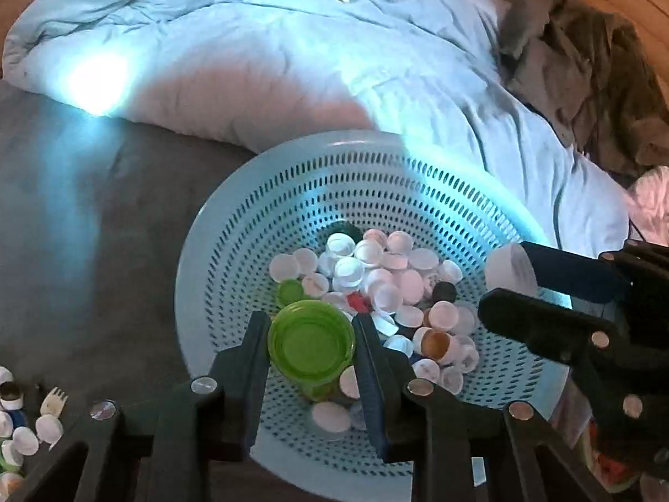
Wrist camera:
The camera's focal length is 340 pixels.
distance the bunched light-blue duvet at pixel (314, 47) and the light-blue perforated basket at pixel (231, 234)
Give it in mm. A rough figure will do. 393
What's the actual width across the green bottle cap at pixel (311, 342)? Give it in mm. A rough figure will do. 29
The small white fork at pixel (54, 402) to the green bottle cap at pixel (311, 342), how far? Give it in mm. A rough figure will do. 323
